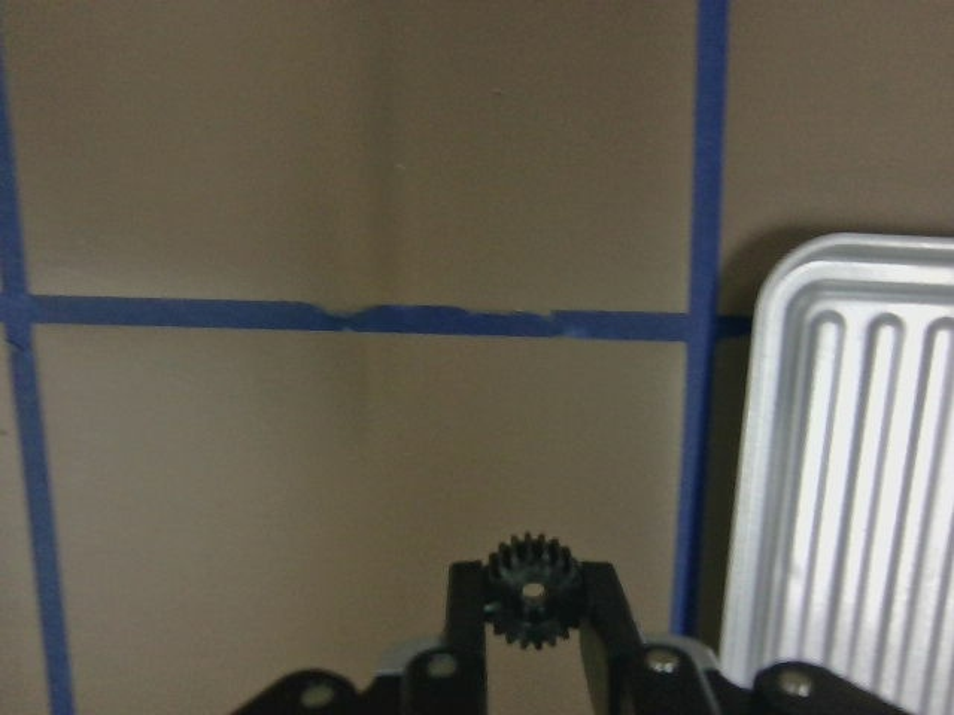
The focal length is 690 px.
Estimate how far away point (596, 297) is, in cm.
24.2
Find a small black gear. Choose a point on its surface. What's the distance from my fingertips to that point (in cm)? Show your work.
Where the fingertips would meet: pixel (531, 606), depth ≈ 16.0 cm
Small black gear: pixel (534, 580), depth ≈ 14.9 cm
Ahead = object depth − fingertip depth = 14.9 − 16.0 = -1.1 cm
Right of the fingertips ≈ 0.0 cm
Down from the fingertips ≈ -1.0 cm
Total distance = √(ahead² + right² + down²) = √((-1.1)² + 0.0² + (-1.0)²) = 1.5 cm
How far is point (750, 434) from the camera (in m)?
0.249
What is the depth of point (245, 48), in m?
0.229
